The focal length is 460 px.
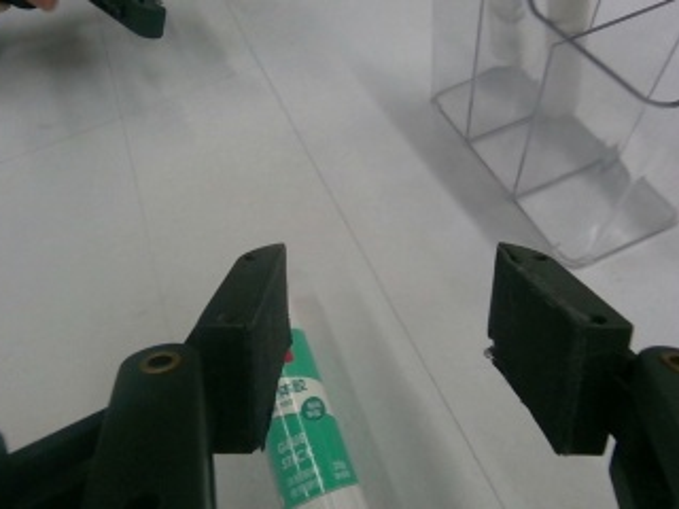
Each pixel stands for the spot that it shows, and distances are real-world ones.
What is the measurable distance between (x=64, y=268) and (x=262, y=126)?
0.415 feet

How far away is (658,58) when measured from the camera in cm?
16.8

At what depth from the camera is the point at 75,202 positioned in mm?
252

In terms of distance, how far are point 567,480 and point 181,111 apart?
0.27m

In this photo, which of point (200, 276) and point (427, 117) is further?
point (427, 117)

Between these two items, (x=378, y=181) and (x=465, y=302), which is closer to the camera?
(x=465, y=302)

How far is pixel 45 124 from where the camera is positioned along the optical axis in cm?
29.3

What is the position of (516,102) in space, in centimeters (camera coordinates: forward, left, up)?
(17.6, -6.8, 5.9)

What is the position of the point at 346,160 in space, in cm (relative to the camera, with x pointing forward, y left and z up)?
(24.1, -0.4, 4.9)

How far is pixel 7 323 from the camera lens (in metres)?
0.22

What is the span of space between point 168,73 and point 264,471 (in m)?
0.26

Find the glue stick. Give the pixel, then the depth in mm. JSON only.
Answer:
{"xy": [310, 435], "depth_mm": 146}

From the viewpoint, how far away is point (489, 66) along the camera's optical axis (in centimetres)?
18.5

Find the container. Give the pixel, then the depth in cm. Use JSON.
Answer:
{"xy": [588, 117], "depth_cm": 14.1}

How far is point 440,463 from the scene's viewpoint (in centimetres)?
15.9

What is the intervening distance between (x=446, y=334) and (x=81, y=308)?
0.17m

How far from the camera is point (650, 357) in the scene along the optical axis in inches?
2.62

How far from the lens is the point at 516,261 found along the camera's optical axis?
0.295 feet

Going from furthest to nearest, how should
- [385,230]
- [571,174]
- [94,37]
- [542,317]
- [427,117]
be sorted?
[94,37] → [427,117] → [385,230] → [571,174] → [542,317]
